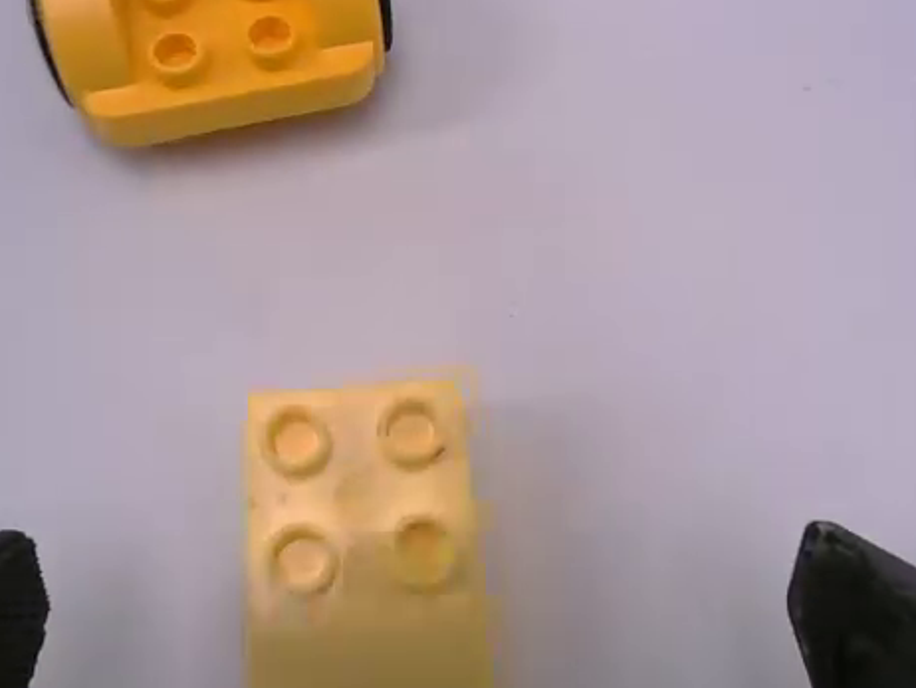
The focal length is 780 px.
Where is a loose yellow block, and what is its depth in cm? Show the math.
Location: (367, 595)
Edge pixels: (245, 577), (480, 557)
Apparent size = √((480 − 245)² + (577 − 557)²) = 236 px
Actual size ≈ 3.1 cm
Depth = focal length × actual size ÷ apparent size = 780 × 3.1 ÷ 236 = 10.2 cm
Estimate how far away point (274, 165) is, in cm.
14.9
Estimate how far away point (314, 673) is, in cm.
9.8
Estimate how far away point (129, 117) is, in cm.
13.2
